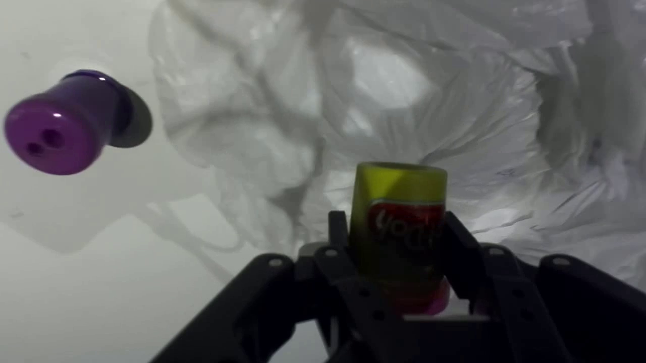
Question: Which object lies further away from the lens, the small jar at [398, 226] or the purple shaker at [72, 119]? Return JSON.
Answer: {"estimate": "purple shaker"}

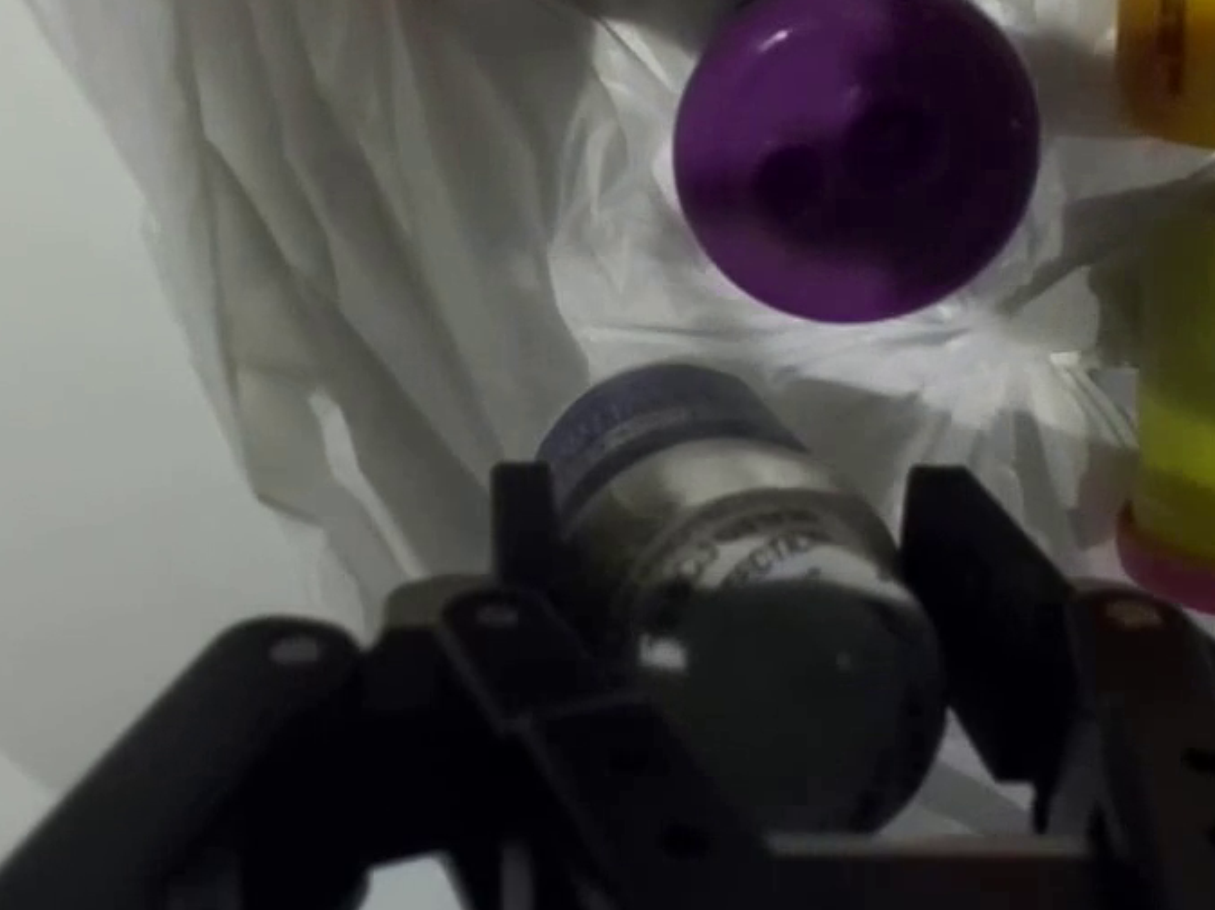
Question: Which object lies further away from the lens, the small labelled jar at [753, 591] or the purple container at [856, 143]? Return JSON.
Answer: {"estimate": "purple container"}

